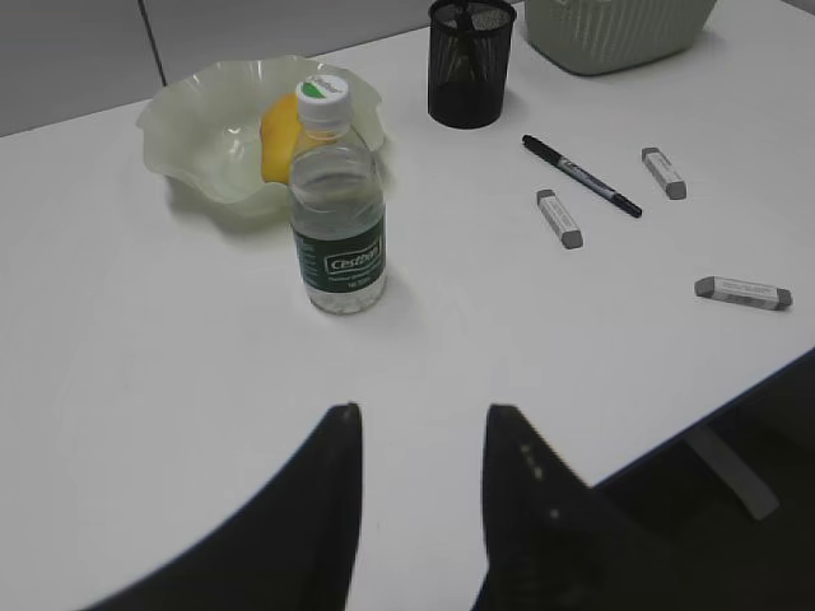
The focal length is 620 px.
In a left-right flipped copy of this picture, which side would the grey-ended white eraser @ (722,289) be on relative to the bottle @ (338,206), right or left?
left

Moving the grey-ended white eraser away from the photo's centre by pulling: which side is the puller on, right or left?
right

